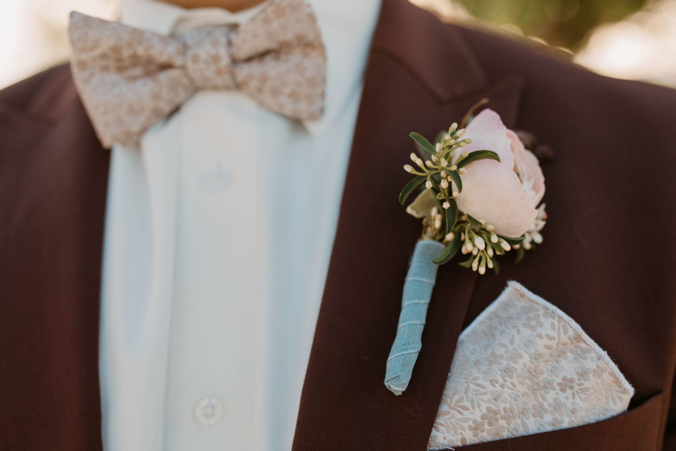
In real life, the blue ribbon wrap is about 7 cm long.
For the bow tie knot at (208, 58) versus the blue ribbon wrap, closer to the camera is the blue ribbon wrap.
Between the boutonniere and the pale pink rose, the bigger item is the boutonniere.
The bow tie knot at (208, 58) has a width of 2 cm.
The boutonniere measures 6 cm across.
From the viewpoint of this photo, the boutonniere is 31 cm away.
